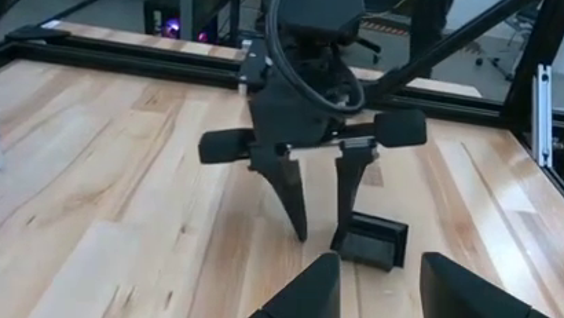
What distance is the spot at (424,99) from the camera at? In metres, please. Maybe 0.682 m.
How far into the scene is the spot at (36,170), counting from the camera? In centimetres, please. About 44.5 cm.
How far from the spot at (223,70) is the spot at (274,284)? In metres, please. Close to 0.418 m.
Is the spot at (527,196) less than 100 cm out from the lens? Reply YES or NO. YES.
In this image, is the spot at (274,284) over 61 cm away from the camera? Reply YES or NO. NO.
